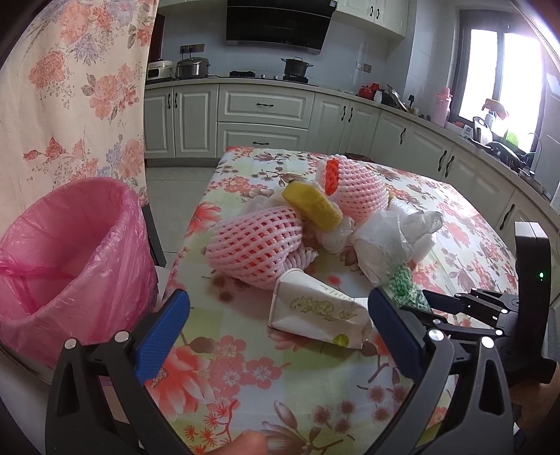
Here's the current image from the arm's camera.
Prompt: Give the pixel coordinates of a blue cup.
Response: not in the image

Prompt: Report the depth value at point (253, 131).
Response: roughly 158.1 cm

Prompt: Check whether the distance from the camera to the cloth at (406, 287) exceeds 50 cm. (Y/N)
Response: N

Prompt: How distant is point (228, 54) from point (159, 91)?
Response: roughly 77.6 cm

